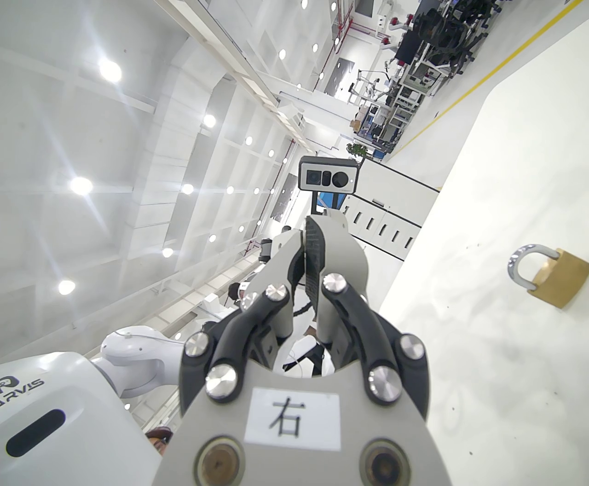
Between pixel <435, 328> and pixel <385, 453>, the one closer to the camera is pixel <385, 453>.
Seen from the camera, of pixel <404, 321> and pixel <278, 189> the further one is pixel <278, 189>.
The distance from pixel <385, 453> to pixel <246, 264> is 260.5 in.
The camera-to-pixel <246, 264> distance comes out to 253.0 in.
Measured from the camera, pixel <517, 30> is 75.0 in away.
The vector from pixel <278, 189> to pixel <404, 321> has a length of 243.5 in.
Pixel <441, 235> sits 16.7 in from the camera.
